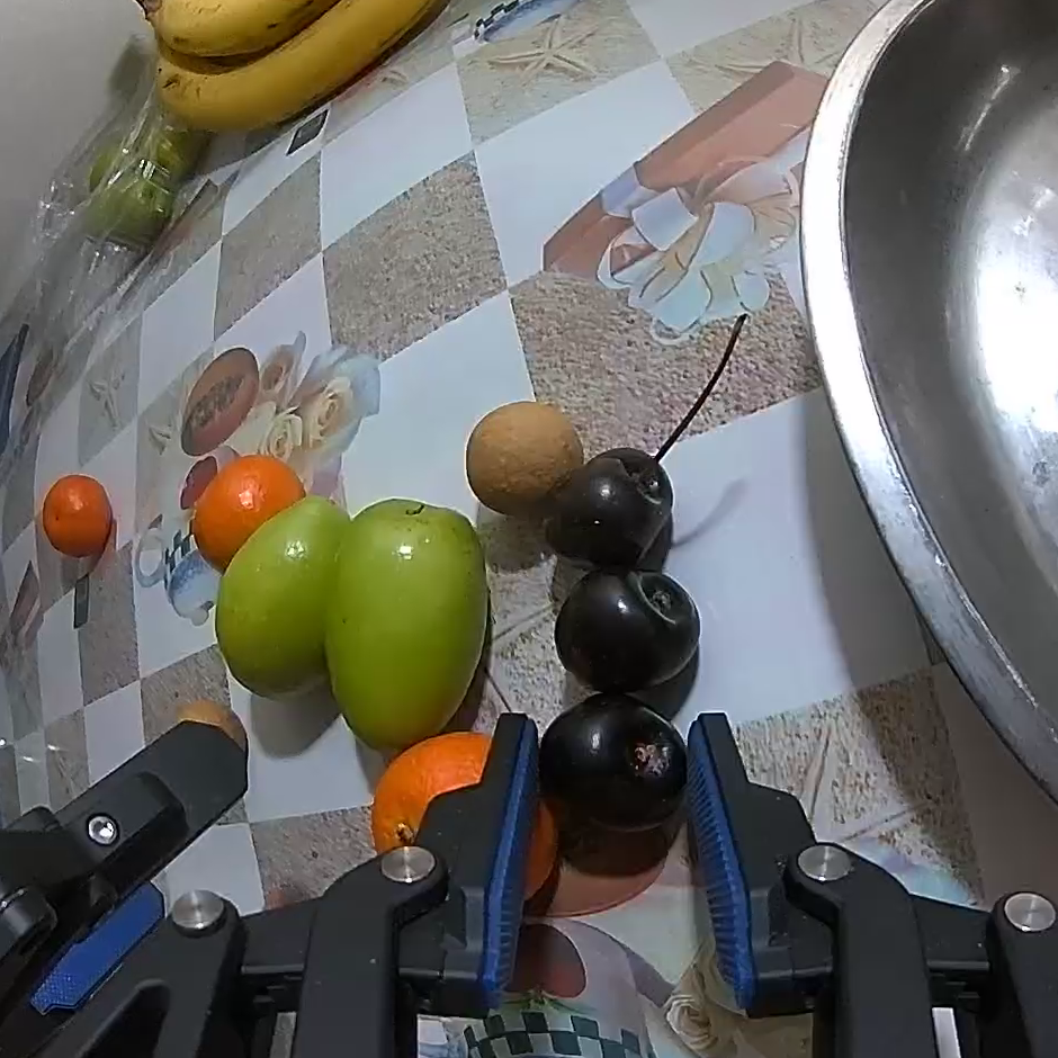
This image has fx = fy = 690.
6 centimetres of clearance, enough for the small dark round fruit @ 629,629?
yes

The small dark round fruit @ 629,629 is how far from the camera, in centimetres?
approx. 12.3 centimetres

